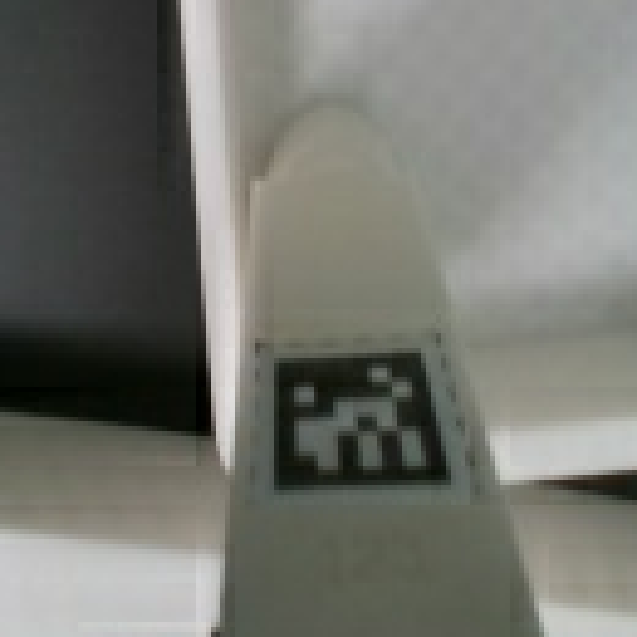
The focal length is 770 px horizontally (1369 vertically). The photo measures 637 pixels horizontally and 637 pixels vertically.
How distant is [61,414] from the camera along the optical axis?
190mm

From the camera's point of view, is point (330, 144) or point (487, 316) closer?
point (330, 144)

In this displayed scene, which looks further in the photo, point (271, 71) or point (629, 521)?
point (629, 521)

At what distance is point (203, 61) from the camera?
0.141 meters

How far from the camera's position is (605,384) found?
0.549ft

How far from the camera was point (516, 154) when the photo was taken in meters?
0.174

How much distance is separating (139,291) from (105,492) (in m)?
0.027

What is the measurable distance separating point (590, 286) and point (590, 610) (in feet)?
0.137

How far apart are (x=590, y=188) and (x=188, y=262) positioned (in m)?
0.093

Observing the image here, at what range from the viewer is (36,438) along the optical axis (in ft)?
0.609

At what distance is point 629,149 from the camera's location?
174mm

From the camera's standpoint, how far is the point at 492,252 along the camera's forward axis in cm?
17.9

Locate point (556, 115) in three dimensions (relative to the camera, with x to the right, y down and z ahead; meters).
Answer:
(0.053, -0.026, 0.172)

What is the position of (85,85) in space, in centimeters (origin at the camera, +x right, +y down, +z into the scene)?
(-5.2, -2.9, 17.2)

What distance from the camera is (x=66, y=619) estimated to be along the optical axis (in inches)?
6.55

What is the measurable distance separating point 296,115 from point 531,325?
6.2 centimetres

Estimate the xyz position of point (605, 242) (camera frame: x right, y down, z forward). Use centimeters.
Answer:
(6.6, -1.0, 17.8)

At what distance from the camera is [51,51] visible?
17.1 centimetres

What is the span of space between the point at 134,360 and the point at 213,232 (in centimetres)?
4.7

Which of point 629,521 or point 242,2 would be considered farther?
point 629,521

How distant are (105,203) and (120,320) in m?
0.017
